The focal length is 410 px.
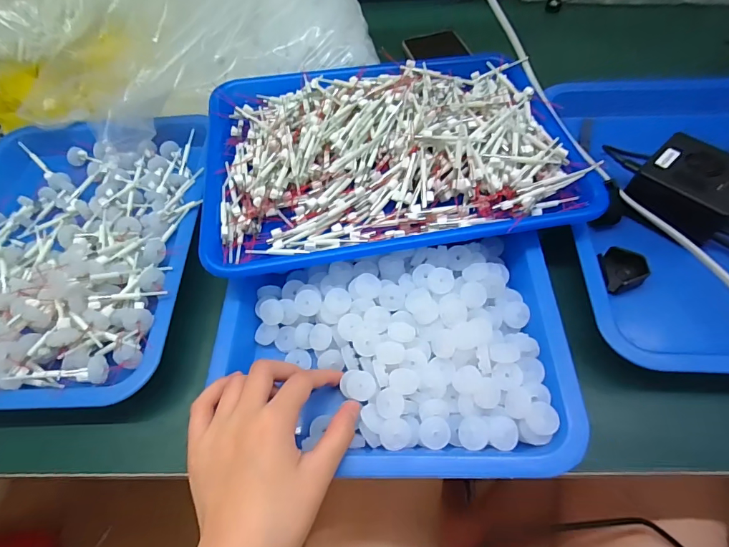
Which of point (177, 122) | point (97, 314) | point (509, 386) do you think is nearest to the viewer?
point (509, 386)

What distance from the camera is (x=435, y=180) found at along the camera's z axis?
1.175 ft

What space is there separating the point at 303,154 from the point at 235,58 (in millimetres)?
193

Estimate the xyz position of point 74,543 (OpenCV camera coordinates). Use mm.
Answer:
(-684, 636, 975)

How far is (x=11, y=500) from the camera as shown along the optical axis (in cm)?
92.7

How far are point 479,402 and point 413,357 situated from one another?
5.5 centimetres

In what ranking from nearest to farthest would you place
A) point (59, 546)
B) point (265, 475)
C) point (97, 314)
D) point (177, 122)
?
point (265, 475), point (97, 314), point (177, 122), point (59, 546)

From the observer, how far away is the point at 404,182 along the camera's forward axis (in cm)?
35.9

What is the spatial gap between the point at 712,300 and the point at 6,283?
577mm

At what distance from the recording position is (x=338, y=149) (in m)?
0.37

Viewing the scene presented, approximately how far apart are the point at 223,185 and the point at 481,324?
0.25 m

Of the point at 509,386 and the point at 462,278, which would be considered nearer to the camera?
the point at 509,386

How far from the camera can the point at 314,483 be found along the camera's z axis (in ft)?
0.79

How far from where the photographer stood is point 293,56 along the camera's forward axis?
1.477 ft

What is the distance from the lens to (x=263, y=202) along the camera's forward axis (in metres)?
0.34

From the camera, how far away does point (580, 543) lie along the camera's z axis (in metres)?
0.40

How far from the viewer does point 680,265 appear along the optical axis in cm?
34.4

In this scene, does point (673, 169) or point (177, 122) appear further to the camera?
point (177, 122)

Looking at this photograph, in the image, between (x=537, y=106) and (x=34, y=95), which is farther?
(x=34, y=95)

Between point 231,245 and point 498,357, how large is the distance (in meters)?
0.23

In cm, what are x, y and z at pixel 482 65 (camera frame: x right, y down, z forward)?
(12.7, -22.4, 44.6)

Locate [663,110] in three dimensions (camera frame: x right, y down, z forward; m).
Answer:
(0.365, -0.199, 0.505)

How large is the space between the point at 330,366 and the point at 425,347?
0.07 metres
